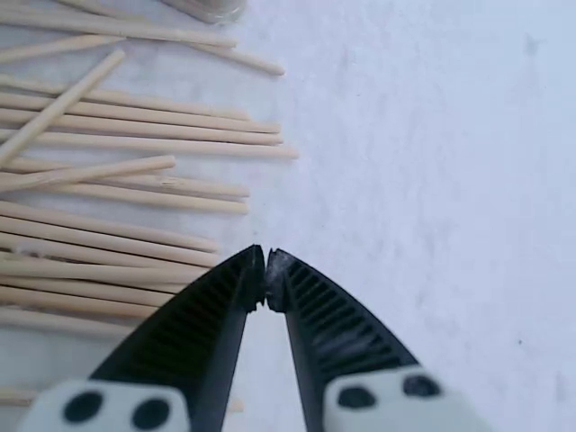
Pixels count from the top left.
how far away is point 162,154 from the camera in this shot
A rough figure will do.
around 20 cm
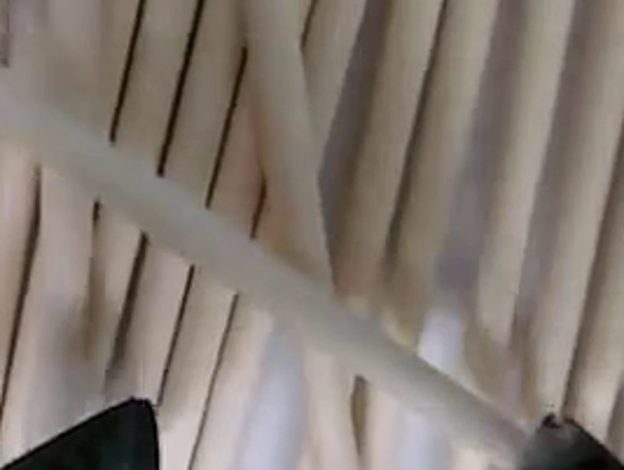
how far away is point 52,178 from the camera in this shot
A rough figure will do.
around 13 cm
